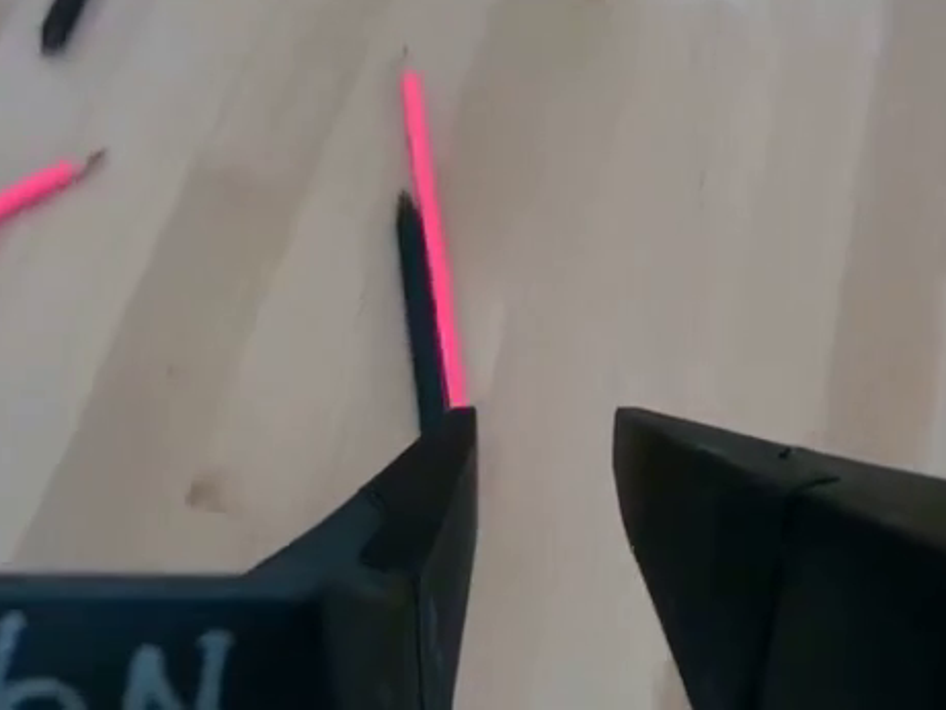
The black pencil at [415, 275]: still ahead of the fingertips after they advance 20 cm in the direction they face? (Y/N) N
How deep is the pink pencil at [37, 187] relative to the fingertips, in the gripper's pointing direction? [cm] Along the gripper's pointing direction, the pink pencil at [37, 187] lies ahead of the fingertips by 16.4 cm.
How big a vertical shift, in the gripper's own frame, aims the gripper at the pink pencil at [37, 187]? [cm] Viewed through the wrist-mounted camera, the pink pencil at [37, 187] is displaced vertically from the gripper's boresight by 2.0 cm up.
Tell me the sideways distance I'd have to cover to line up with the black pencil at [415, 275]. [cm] The side offset from the fingertips to the black pencil at [415, 275] works out to 4.0 cm left.
